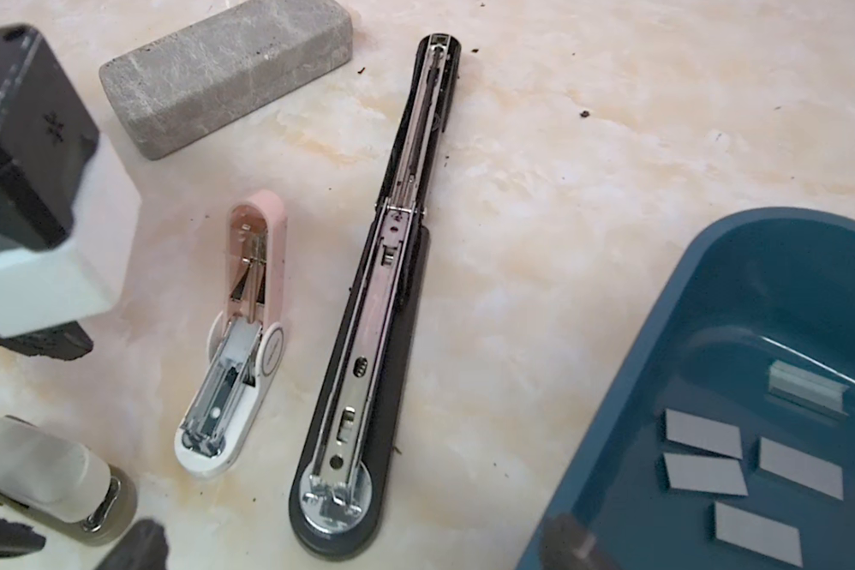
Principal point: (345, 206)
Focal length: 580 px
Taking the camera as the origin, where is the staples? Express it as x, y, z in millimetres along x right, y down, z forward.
(147, 105, 205)
